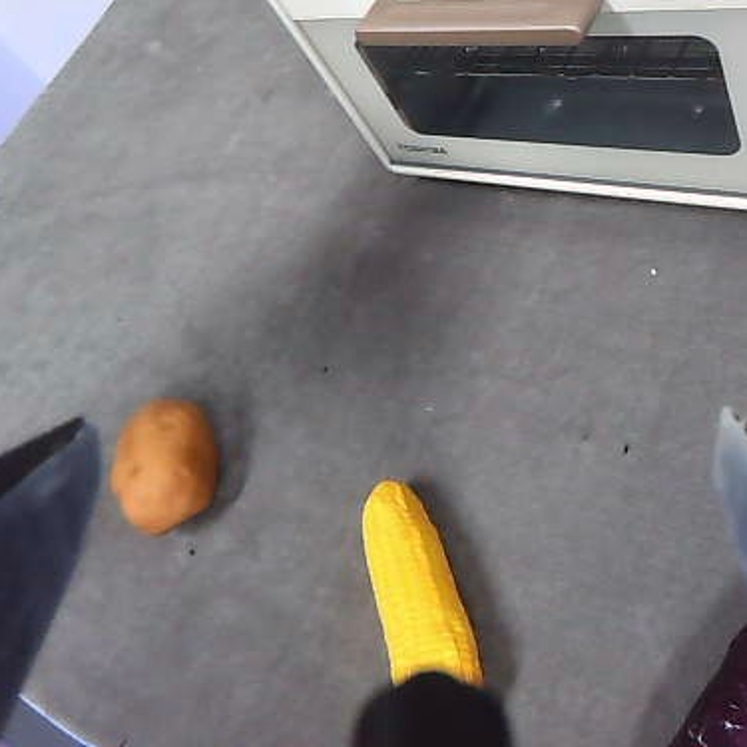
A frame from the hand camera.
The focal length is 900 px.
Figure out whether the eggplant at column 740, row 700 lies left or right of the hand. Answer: right
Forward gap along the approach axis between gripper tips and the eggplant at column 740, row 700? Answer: 167 mm
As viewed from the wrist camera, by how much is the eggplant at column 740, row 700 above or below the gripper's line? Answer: 230 mm down
